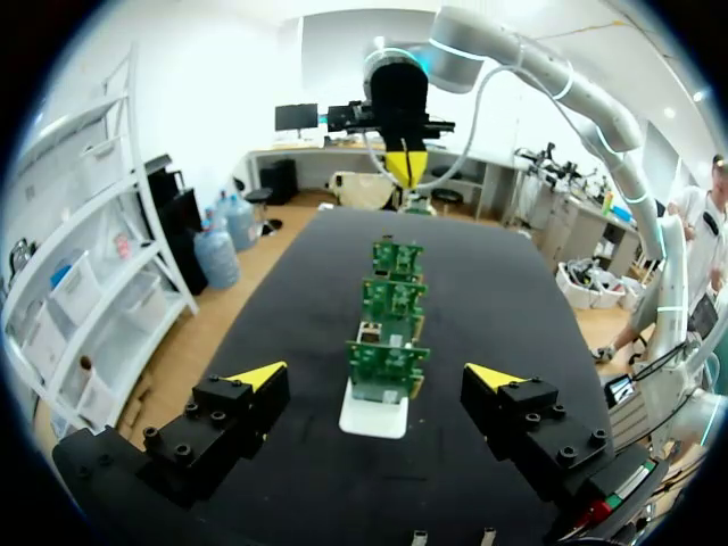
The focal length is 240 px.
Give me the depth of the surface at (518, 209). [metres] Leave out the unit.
2.35
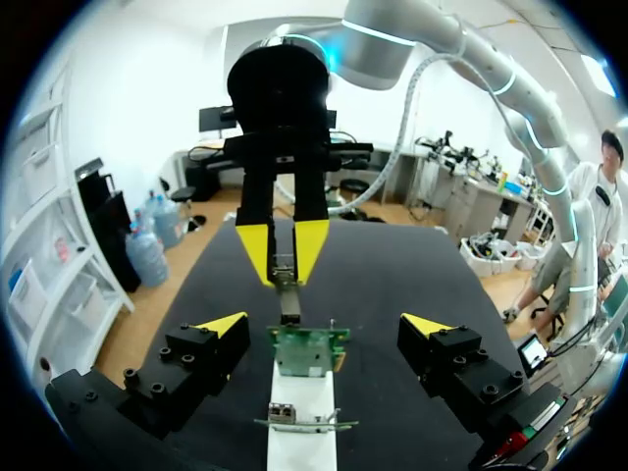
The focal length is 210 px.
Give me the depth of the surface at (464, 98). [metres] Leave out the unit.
1.86
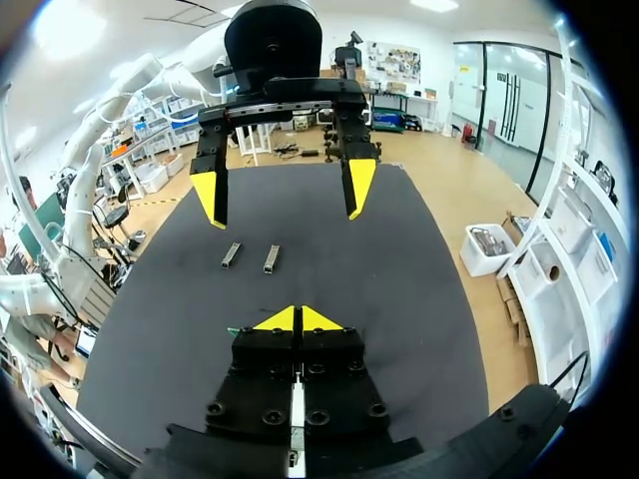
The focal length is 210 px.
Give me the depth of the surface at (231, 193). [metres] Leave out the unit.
0.55
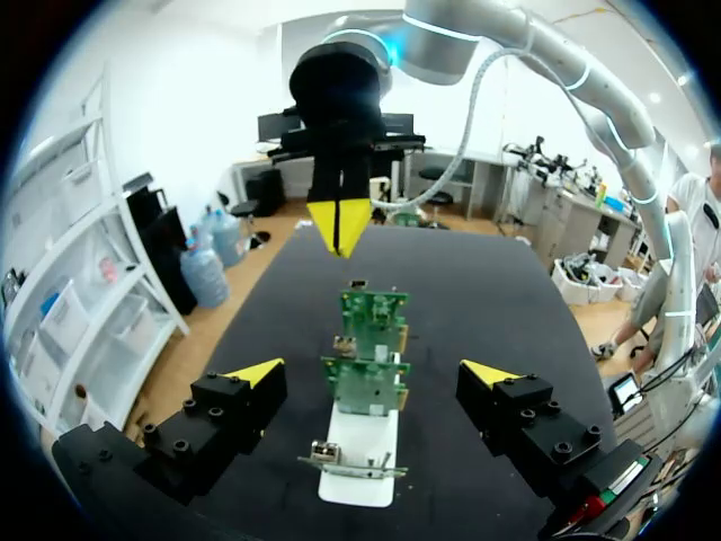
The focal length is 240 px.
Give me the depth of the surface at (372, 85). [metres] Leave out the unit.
0.14
